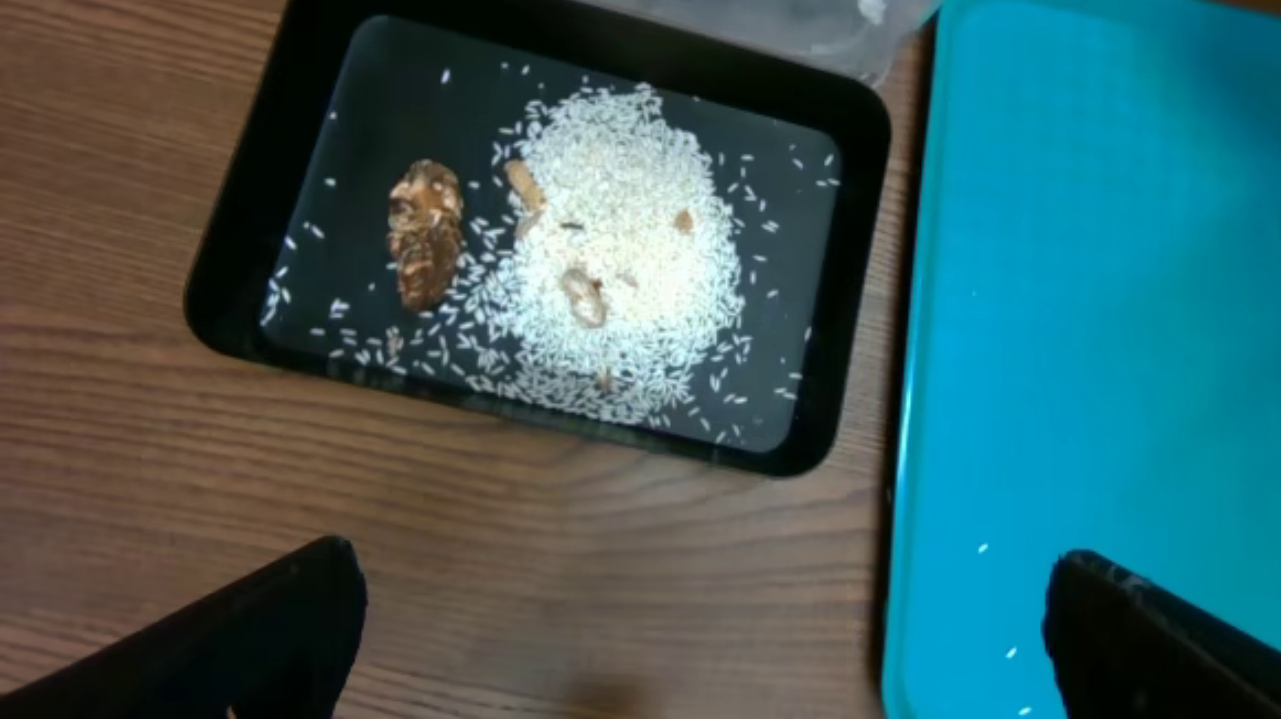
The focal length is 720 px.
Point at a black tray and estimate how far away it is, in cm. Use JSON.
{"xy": [393, 20], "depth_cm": 34.3}
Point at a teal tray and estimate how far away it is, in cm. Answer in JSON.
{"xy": [1169, 148], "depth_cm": 39.4}
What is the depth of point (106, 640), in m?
0.292
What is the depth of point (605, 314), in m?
0.335
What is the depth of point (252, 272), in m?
0.310
